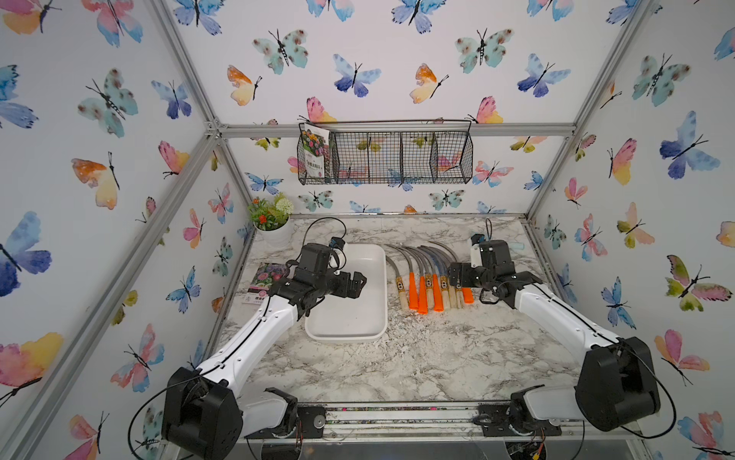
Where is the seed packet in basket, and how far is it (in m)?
(316, 140), 0.889 m
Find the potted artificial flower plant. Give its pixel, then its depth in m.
(271, 219), 1.026 m
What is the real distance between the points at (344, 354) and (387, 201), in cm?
64.7
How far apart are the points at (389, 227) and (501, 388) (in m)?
0.68
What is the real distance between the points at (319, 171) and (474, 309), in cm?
68.5
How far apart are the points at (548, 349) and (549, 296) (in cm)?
43.3
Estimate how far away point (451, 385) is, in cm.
81.8
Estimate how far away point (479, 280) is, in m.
0.74
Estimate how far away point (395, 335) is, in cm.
90.8
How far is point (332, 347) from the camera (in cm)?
88.4
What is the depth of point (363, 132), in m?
0.94
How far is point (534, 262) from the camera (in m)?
1.09
